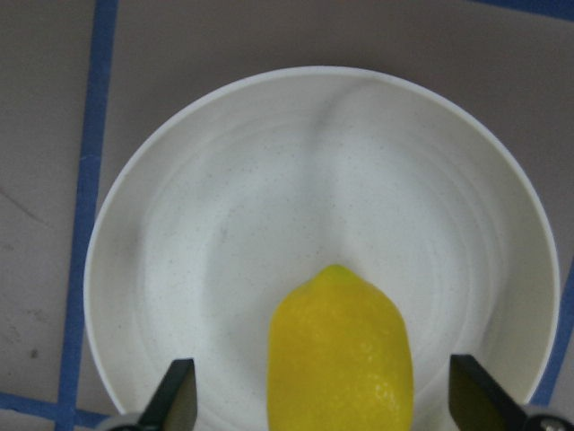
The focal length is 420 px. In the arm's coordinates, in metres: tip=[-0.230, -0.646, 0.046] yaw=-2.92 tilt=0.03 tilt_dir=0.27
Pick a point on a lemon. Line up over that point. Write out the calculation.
Lemon: pixel (341, 360)
Where the gripper would land: (319, 365)
Error right in the picture ≈ 0.007 m
Error up in the picture ≈ 0.011 m
Picture right, in the arm's axes = (cos(yaw), sin(yaw)) = (cos(-2.92), sin(-2.92)) = (-0.976, -0.220)
Picture up, in the arm's axes = (-sin(yaw), cos(yaw)) = (0.220, -0.976)
Move = error right × picture right + error up × picture up = 0.007 × (-0.976, -0.220) + 0.011 × (0.220, -0.976) = (-0.004, -0.012) m
New position = tip + move = (-0.230, -0.646) + (-0.004, -0.012) = (-0.234, -0.658) m
Length of the move = √((-0.004)² + (-0.012)²) = 0.013 m
Lined up before moving (within 0.02 m)? 0.013 < 0.02, so yes
